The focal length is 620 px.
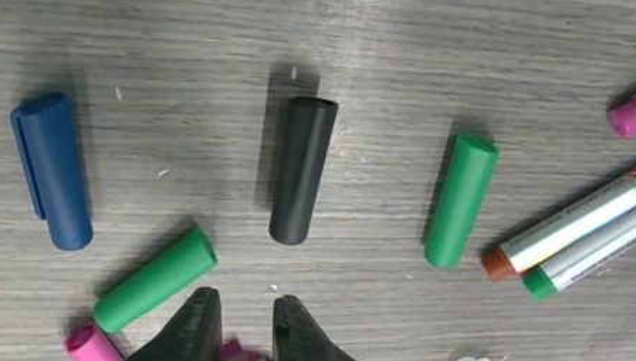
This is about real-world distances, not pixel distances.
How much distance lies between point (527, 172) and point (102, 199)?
0.123m

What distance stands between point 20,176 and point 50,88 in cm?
2.6

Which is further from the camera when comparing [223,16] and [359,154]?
[359,154]

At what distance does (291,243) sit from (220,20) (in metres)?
0.060

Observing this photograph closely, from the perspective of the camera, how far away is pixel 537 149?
185 millimetres

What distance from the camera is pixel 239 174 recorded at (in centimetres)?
16.6

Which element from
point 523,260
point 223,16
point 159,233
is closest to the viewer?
point 223,16

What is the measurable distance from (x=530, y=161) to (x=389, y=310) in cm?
6.5

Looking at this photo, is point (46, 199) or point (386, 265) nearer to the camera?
point (46, 199)

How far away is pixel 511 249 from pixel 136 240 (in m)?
0.113

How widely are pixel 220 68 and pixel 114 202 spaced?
47 mm

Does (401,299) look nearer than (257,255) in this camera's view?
No

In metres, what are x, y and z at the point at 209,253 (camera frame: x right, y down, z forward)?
(-0.030, 0.020, 0.168)

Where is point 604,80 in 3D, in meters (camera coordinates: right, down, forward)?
(0.077, -0.027, 0.177)

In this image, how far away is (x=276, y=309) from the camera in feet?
0.421

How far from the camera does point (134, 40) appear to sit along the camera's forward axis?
0.140 meters

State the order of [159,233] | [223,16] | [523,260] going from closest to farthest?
[223,16], [159,233], [523,260]

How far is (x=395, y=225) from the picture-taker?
0.188 m

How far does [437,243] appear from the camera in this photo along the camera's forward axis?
0.607 ft

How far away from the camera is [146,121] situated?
0.151 metres

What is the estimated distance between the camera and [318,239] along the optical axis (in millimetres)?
184

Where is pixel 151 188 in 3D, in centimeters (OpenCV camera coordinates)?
(-4.5, 0.2, 16.1)

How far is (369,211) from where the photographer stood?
0.601ft
